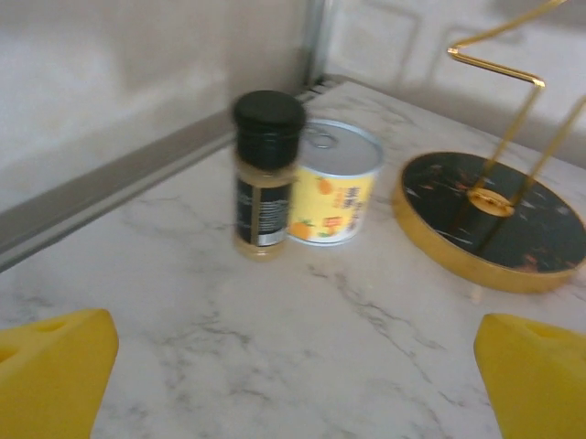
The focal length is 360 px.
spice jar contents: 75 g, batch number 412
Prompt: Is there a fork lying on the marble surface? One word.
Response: No

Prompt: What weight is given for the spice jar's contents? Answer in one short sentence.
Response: The spice jar's contents weigh 75 g.

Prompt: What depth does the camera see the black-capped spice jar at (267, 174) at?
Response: Approximately 0.19 meters.

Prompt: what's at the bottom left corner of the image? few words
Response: A yellow gripper finger

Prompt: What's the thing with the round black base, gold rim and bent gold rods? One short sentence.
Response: It's a metal stand or holder with a round base.

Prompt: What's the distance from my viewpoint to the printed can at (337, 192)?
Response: Around 0.23 meters.

